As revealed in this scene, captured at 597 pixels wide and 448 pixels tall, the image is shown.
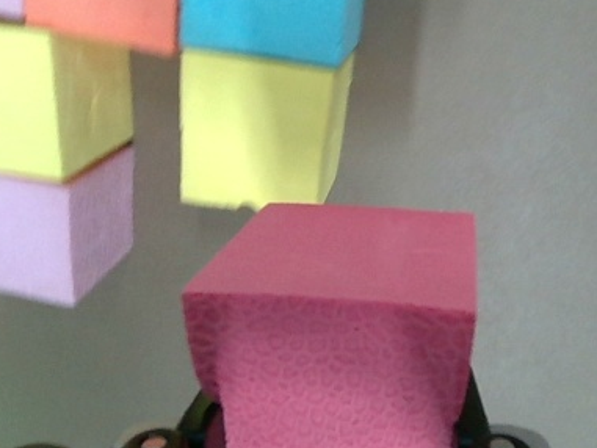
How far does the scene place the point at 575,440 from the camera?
1.112 ft

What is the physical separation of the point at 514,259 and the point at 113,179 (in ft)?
0.661

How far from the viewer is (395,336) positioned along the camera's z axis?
121 mm

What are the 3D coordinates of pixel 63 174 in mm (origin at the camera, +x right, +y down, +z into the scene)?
(-95, -21, 263)

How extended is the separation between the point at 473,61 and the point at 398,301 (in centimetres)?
18.0

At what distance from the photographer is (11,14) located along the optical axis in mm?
241

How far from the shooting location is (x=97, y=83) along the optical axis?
27.4 cm

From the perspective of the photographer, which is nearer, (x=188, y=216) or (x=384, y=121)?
(x=384, y=121)

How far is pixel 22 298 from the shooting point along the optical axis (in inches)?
14.75

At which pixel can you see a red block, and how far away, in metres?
[331, 351], 0.125 metres

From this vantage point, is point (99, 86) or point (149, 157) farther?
point (149, 157)

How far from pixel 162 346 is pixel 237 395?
24.5cm

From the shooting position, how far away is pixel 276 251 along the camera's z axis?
146 mm

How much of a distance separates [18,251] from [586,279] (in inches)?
10.62

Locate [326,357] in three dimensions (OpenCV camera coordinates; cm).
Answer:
(0.6, 2.7, 12.6)

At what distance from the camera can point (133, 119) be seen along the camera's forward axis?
1.021ft

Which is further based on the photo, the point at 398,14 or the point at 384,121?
the point at 384,121

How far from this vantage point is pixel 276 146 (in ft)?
0.786
